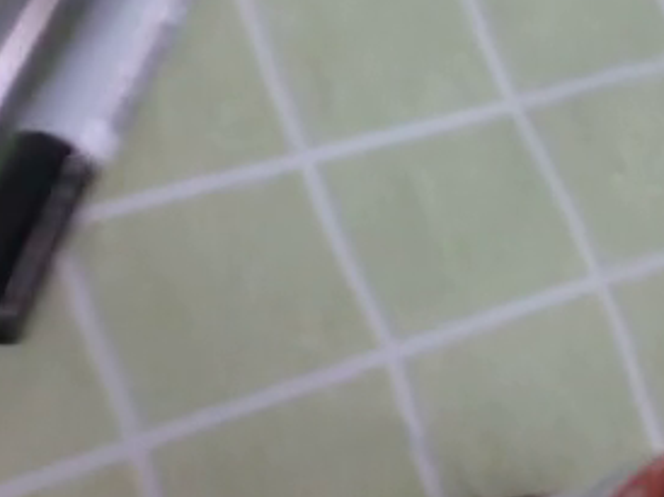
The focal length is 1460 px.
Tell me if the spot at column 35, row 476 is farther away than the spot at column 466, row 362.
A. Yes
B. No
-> B
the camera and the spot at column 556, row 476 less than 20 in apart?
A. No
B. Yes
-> B
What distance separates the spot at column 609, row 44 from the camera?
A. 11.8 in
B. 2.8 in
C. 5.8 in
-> A
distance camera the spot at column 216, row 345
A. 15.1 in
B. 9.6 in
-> B
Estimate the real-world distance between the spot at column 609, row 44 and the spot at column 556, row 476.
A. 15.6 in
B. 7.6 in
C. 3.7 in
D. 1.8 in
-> C
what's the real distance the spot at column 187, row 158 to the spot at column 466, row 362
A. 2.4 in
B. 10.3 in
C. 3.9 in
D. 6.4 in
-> A
